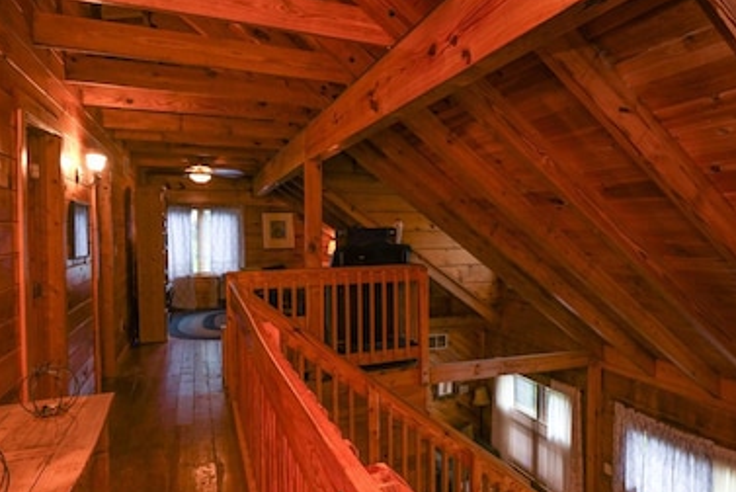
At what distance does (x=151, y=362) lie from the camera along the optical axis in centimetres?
615

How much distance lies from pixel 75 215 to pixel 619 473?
18.0 feet

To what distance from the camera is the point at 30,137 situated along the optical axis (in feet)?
11.3

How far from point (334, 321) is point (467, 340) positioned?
12.4 feet

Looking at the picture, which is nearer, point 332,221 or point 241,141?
point 241,141

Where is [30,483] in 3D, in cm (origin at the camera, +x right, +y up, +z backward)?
(-101, -73, -175)

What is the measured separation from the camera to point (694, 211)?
7.12 feet

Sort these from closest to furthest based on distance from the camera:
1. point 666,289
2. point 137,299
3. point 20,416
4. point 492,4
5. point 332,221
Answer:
point 492,4 < point 20,416 < point 666,289 < point 137,299 < point 332,221

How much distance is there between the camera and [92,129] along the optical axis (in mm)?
4912

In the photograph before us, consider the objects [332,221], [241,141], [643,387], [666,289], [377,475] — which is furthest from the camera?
[332,221]

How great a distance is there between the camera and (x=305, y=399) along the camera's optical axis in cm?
138

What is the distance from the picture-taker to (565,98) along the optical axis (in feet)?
7.97

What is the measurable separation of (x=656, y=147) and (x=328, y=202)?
5672 millimetres

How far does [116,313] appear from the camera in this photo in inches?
232

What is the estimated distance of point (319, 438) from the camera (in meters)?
1.15

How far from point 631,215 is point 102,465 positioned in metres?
3.38

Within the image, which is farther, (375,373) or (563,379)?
(563,379)

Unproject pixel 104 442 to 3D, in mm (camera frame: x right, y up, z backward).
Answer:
(-1618, -1239, -3524)

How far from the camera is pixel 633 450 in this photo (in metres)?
4.92

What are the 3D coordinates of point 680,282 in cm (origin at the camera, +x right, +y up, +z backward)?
(193, -22, -288)

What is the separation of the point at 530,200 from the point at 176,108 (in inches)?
115

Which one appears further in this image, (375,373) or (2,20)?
(375,373)

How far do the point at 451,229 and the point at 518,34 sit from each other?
371 cm
